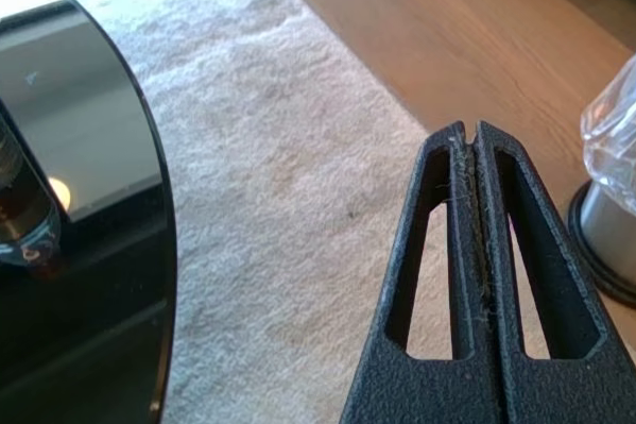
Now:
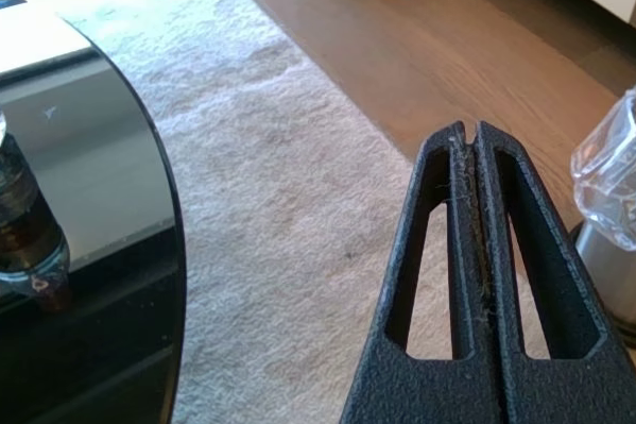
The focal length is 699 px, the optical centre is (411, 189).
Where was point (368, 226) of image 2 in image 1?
[371, 185]
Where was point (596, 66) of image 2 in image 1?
[606, 15]
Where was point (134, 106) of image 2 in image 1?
[116, 63]
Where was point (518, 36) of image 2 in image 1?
out of view
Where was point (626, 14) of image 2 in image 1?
out of view
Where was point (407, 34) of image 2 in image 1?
out of view
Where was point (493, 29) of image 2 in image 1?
out of view
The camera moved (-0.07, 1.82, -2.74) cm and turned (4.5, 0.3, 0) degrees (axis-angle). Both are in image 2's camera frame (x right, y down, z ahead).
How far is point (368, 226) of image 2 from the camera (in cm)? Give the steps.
In image 1: (371, 185)
Lens distortion: small
With the camera's turn undone = (371, 185) rotated by (-4.5, -0.3, 0) degrees = (367, 240)
Disparity in y = 240 - 226 = 14 px
Pixels from centre = 240 - 189 = 51 px
Depth = (focal length · move down - pixels from centre · move ahead) / disparity = (699 · 1.82 - 51 · (-2.74)) / 14 = (1272.18 - (-139.74)) / 14 = 1411.92 / 14 = 100.9 cm
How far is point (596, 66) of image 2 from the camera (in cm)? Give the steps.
In image 1: (606, 15)
Lens distortion: small
With the camera's turn undone = (606, 15) rotated by (-4.5, -0.3, 0) degrees = (599, 73)
Disparity in y = 73 - 66 = 7 px, too small to triangulate
Depth by eye ≈ 133.3 cm
